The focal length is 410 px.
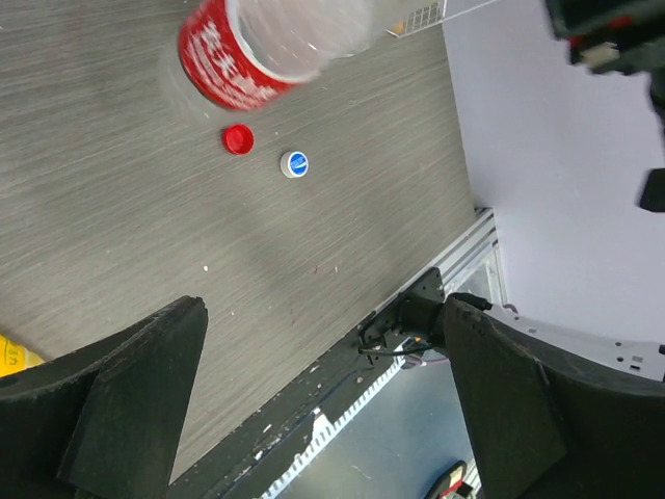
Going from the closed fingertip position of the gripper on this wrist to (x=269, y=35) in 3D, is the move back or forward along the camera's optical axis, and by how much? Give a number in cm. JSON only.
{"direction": "forward", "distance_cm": 3.8}

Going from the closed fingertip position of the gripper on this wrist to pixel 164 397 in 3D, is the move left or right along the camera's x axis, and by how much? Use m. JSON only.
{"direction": "left", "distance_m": 0.043}

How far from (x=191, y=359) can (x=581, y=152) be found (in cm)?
71.3

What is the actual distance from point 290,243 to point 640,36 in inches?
15.88

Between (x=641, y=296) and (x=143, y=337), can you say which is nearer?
(x=143, y=337)

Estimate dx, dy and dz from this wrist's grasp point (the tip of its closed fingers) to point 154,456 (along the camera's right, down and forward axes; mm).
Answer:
(-43, 35, -45)

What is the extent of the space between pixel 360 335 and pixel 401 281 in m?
0.116

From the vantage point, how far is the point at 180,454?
17.10 inches

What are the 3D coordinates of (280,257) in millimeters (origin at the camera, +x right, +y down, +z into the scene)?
(-64, 7, 492)

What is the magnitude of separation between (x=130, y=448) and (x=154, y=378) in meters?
0.017

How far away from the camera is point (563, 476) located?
0.074m

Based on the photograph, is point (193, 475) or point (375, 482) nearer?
point (193, 475)

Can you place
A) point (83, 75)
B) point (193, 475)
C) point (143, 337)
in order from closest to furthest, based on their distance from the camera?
point (143, 337) < point (83, 75) < point (193, 475)

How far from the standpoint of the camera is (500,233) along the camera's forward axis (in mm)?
838

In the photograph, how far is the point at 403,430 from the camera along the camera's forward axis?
698 mm

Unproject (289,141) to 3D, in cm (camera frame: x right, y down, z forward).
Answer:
(-5.2, -13.0, 48.4)

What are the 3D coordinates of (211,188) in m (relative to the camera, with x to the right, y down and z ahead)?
(-0.128, -0.066, 0.426)

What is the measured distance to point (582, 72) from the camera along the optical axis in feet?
1.953

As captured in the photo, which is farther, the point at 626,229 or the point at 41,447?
the point at 626,229

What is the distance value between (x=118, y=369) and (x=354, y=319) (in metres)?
0.515

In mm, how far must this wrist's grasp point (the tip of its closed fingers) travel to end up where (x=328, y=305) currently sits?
409

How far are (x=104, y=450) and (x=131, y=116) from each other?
357 mm

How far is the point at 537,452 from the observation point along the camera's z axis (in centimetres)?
8.2

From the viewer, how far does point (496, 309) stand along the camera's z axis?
0.547m

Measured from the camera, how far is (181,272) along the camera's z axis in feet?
1.360

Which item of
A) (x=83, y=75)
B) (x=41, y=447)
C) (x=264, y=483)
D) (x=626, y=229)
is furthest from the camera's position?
(x=626, y=229)

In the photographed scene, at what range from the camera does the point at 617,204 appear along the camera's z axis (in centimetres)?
65.6
